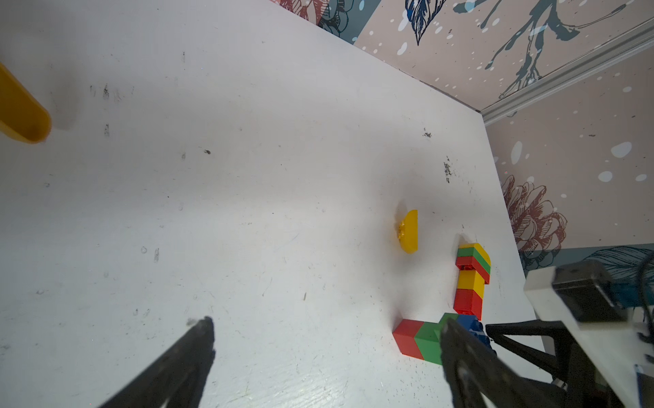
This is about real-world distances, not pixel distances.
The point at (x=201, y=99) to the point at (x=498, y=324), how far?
roughly 0.420 m
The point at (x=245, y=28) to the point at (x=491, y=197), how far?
roughly 0.683 m
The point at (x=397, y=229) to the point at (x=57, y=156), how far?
roughly 0.409 m
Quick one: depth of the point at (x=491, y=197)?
roughly 0.631 m
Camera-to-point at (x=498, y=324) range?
roughly 0.263 m
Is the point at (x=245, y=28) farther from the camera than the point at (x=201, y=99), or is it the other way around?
the point at (x=245, y=28)
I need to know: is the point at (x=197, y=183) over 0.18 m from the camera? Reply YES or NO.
YES
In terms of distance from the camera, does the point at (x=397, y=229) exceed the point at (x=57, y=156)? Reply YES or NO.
YES
